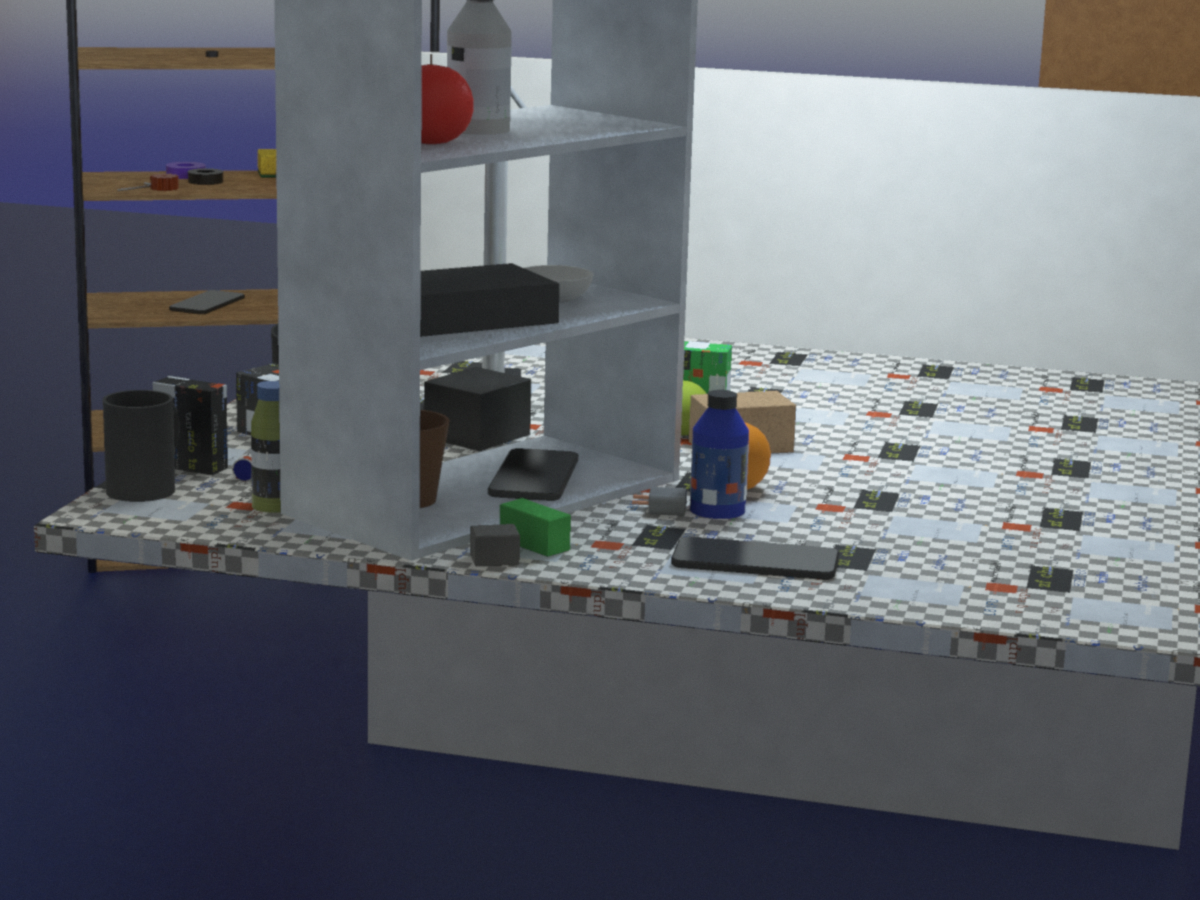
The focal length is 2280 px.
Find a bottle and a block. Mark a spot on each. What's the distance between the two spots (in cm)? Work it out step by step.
Bottle: at (266, 449), depth ~ 227.3 cm
Block: at (494, 545), depth ~ 214.8 cm
Difference across the image ~ 25.0 cm
Depth difference = 227.3 - 214.8 = 12.5 cm
Distance = sqrt(difference across the image**2 + depth difference**2) = sqrt(25.0**2 + 12.5**2) = 28.0 cm
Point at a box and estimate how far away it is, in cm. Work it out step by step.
Location: (199, 424)
Opposite edges: (189, 379), (191, 471)
Span in the image = sqrt((191 - 189)**2 + (471 - 379)**2) = 92 px
Actual span ~ 9.8 cm
Distance from the camera = focal length * actual span / span in the image = 2280 * 9.8 / 92 = 242.9 cm
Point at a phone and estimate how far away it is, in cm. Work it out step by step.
Location: (755, 558)
Opposite edges: (674, 551), (837, 564)
Span in the image = sqrt((837 - 674)**2 + (564 - 551)**2) = 164 px
Actual span ~ 15.7 cm
Distance from the camera = focal length * actual span / span in the image = 2280 * 15.7 / 164 = 218.3 cm
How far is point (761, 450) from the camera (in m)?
2.372
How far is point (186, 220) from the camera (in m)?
7.144
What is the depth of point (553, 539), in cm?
218.3
